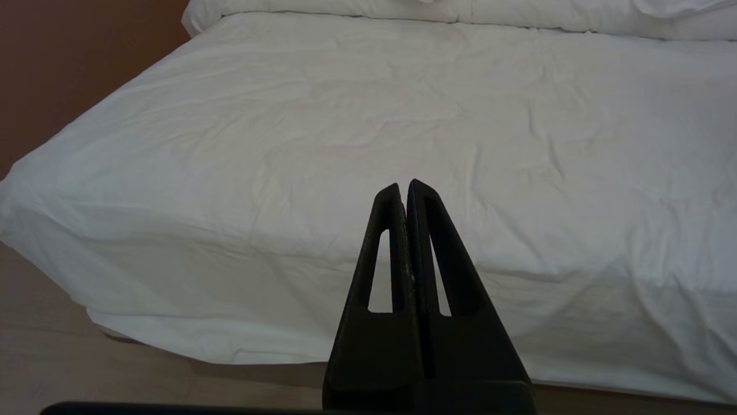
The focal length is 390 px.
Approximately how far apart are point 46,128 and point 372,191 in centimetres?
153.7

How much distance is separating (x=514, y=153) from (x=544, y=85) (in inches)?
12.84

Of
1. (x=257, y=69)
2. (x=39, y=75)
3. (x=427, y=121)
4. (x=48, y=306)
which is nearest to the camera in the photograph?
(x=427, y=121)

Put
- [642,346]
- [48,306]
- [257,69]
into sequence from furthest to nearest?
[48,306]
[257,69]
[642,346]

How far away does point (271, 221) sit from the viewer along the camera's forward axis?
20.29 inches

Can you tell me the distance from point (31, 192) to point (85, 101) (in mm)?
1357

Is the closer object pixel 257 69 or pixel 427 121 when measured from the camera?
pixel 427 121

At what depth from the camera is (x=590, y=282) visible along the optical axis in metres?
0.493

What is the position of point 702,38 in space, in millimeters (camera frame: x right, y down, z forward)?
(1006, -508, 1167)

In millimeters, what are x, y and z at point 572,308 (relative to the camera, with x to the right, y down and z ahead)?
(272, 135, 514)

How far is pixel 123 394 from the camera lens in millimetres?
858

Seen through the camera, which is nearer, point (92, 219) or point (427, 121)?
point (92, 219)

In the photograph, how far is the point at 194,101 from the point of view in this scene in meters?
0.704

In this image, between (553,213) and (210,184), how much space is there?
18.64 inches

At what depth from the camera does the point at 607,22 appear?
1.168m

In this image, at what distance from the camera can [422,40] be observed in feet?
3.441

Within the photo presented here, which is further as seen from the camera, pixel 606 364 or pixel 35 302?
pixel 35 302

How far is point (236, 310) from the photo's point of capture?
60.4cm

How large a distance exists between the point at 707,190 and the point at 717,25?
0.913m

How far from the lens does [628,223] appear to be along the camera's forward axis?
514 mm

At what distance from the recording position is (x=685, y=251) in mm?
497

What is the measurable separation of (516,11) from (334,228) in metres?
1.034

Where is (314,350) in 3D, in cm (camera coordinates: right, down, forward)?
(-8.7, 22.7, 61.3)
